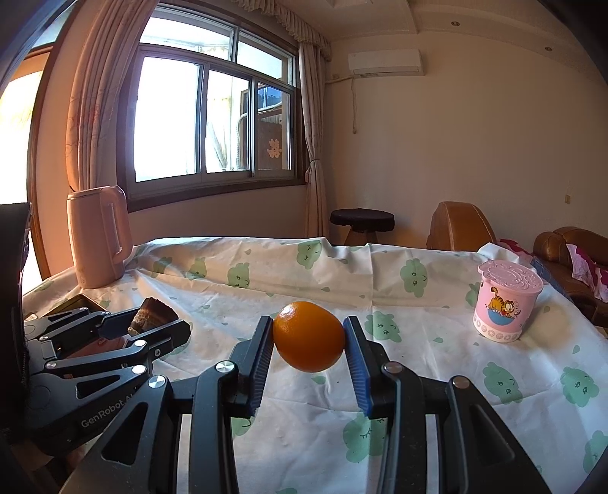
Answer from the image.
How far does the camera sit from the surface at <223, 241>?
0.436 metres
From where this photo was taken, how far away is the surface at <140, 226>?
1.025 metres
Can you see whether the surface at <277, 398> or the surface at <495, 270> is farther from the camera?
The surface at <495, 270>
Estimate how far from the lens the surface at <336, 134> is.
2.309 metres
